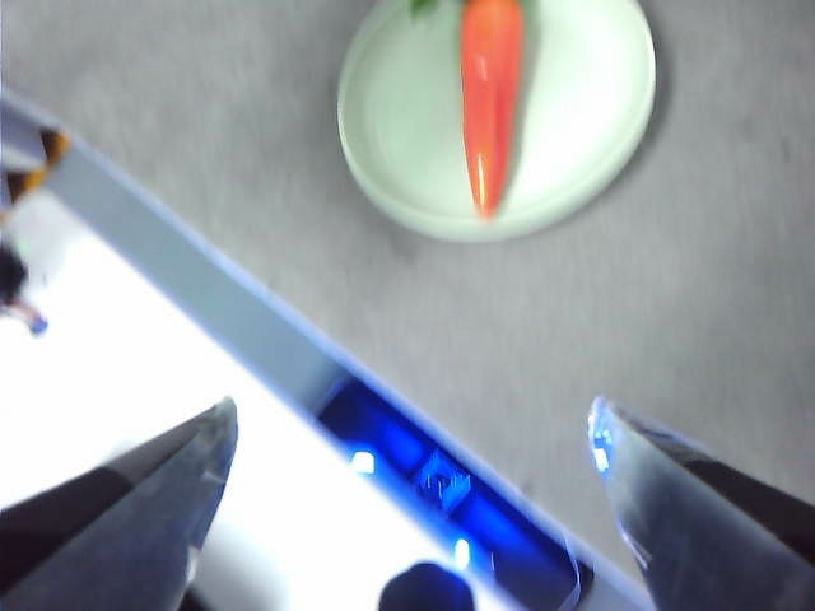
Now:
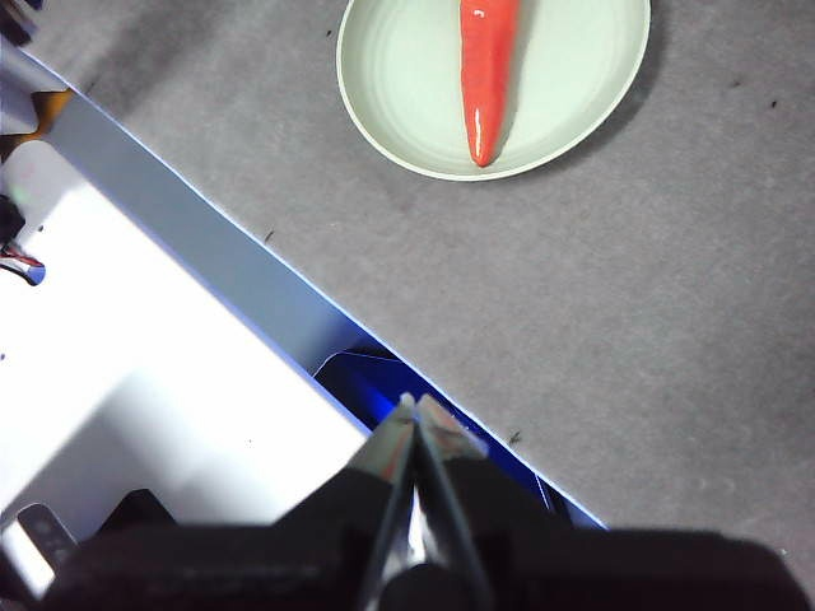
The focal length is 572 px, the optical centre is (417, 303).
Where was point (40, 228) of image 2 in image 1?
[42, 277]
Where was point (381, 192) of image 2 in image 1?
[385, 241]
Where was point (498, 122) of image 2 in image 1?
[502, 172]
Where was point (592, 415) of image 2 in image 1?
hidden
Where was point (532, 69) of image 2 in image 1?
[535, 116]
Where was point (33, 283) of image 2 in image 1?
[36, 336]
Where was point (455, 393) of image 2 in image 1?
[466, 448]
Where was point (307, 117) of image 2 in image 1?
[309, 166]
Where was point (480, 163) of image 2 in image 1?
[485, 212]
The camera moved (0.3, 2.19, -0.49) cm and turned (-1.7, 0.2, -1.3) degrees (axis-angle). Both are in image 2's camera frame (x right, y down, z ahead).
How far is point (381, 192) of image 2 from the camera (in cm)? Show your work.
Same point in image 1: (385, 241)
Lens distortion: small
Without the rotation = (385, 241) rotated by (1.7, -0.2, 1.3) degrees = (384, 223)
Disparity in y = 223 − 192 = 31 px
Pixels from centre = 223 − 303 = -80 px
Depth = (focal length × move down − pixels from centre × move ahead) ÷ disparity = (572 × 2.19 − (-80) × (-0.49)) ÷ 31 = (1252.68 − 39.2) ÷ 31 = 1213.48 ÷ 31 = 39.1 cm
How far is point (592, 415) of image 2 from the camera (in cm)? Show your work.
Same point in image 1: hidden, so can't triangulate
Depth ≈ 32.9 cm
